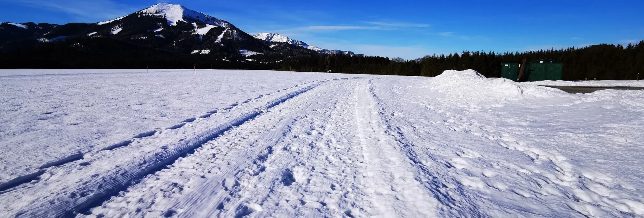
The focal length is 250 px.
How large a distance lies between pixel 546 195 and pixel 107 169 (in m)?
5.15

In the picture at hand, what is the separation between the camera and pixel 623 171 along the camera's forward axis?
10.9ft

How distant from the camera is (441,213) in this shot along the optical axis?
240cm

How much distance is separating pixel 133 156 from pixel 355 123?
423 centimetres

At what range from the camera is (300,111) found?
24.3 feet

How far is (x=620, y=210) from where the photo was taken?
2.50 meters

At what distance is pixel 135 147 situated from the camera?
13.0 feet

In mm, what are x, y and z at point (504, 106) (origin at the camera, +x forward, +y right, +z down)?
(8508, 6132, -97)

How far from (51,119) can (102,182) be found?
14.5ft

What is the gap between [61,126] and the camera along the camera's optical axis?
198 inches

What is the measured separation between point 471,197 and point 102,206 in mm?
3742

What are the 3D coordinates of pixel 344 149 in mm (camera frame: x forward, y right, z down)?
(4176, 373, 666)

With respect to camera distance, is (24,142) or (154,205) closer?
(154,205)

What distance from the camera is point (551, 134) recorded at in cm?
507

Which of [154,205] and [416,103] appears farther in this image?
[416,103]

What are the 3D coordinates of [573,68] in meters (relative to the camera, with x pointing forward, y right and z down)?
(36.84, 36.58, -5.83)

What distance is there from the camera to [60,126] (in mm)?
5031

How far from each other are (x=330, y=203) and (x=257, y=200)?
2.46 feet

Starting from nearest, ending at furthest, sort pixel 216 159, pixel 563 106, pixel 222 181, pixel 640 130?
pixel 222 181 < pixel 216 159 < pixel 640 130 < pixel 563 106

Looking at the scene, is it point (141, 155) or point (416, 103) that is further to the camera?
point (416, 103)

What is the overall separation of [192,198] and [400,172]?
7.99 feet

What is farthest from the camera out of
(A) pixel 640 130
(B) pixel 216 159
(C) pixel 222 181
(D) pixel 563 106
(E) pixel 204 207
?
(D) pixel 563 106

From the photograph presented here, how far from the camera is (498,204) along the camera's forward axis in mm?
2584
